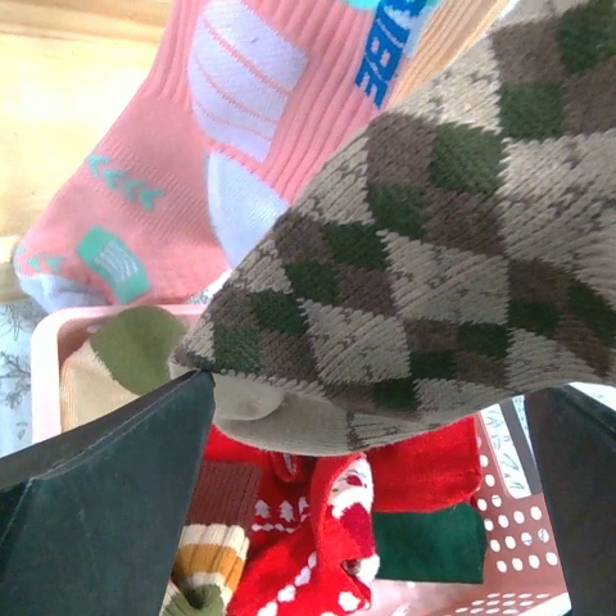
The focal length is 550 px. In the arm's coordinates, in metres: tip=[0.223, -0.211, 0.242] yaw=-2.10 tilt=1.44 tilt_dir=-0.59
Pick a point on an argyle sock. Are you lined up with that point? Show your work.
Argyle sock: pixel (525, 263)
Where the gripper would land if lowered vertically: (370, 383)
Error right in the image ≈ -0.009 m, ignoring height (the point only appears right of the landing spot because of the viewpoint)
Error up in the image ≈ -0.009 m, ignoring height (the point only appears above the landing spot because of the viewpoint)
Image right, in the arm's axes = (cos(yaw), sin(yaw)) = (cos(-2.10), sin(-2.10)) = (-0.505, -0.863)
Image up, in the arm's axes = (-sin(yaw), cos(yaw)) = (0.863, -0.505)
Move = error right × image right + error up × image up = -0.009 × (-0.505, -0.863) + (-0.009) × (0.863, -0.505) = (-0.003, 0.012) m
Target = tip + move = (0.223, -0.211) + (-0.003, 0.012) = (0.220, -0.199) m
Length of the move = √((-0.003)² + 0.012²) = 0.012 m
Lined up (within 0.02 m)? 0.012 < 0.02, so yes
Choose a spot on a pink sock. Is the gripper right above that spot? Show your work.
Pink sock: pixel (249, 105)
Where the gripper would land if lowered vertically: (370, 383)
Error right in the image ≈ -0.044 m
Error up in the image ≈ 0.101 m
Image right, in the arm's axes = (cos(yaw), sin(yaw)) = (cos(-2.10), sin(-2.10)) = (-0.505, -0.863)
Image up, in the arm's axes = (-sin(yaw), cos(yaw)) = (0.863, -0.505)
Move = error right × image right + error up × image up = -0.044 × (-0.505, -0.863) + 0.101 × (0.863, -0.505) = (0.109, -0.013) m
Target = tip + move = (0.223, -0.211) + (0.109, -0.013) = (0.332, -0.224) m
Length of the move = √(0.109² + (-0.013)²) = 0.110 m
Lined up (within 0.02 m)? 0.110 ≥ 0.02, so no
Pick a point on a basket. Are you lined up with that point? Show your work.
Basket: pixel (521, 590)
Where the gripper would land if lowered vertically: (370, 383)
Error right in the image ≈ 0.215 m
Error up in the image ≈ -0.026 m
Image right, in the arm's axes = (cos(yaw), sin(yaw)) = (cos(-2.10), sin(-2.10)) = (-0.505, -0.863)
Image up, in the arm's axes = (-sin(yaw), cos(yaw)) = (0.863, -0.505)
Move = error right × image right + error up × image up = 0.215 × (-0.505, -0.863) + (-0.026) × (0.863, -0.505) = (-0.131, -0.172) m
Target = tip + move = (0.223, -0.211) + (-0.131, -0.172) = (0.092, -0.383) m
Length of the move = √((-0.131)² + (-0.172)²) = 0.216 m
Lined up (within 0.02 m)? 0.216 ≥ 0.02, so no
